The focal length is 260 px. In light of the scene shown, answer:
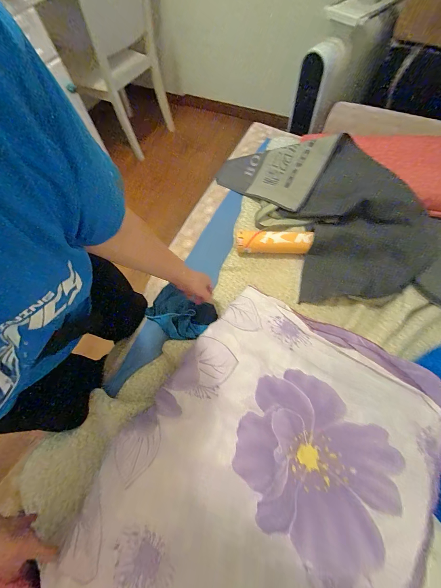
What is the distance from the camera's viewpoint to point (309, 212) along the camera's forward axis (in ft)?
2.762

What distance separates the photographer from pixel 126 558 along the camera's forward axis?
453 mm

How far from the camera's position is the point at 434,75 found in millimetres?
975

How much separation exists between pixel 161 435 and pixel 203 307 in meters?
0.312

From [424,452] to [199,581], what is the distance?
18.09 inches

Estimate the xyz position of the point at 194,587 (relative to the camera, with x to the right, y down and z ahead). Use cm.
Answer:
(-4.2, 47.9, 44.9)

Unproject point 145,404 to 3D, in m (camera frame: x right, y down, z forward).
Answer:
(-0.175, 0.255, 0.616)

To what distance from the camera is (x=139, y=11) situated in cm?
115.0

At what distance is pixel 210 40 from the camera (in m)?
1.285

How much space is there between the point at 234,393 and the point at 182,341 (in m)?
0.178

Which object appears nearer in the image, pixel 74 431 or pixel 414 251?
pixel 74 431

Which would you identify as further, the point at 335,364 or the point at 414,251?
the point at 414,251

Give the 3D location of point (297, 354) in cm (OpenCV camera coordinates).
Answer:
(18.6, 14.4, 61.9)

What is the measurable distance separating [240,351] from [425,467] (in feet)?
1.305

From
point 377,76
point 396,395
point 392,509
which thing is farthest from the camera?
point 377,76

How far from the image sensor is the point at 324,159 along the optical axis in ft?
2.791

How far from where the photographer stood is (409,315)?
672 mm

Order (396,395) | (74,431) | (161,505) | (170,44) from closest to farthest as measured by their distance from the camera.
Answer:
(161,505)
(396,395)
(74,431)
(170,44)

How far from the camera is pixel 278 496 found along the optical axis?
493 millimetres

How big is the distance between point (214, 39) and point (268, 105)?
20.34 inches

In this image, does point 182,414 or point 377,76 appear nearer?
point 182,414

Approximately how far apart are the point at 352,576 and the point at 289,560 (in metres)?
0.094

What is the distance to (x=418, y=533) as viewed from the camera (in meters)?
0.435
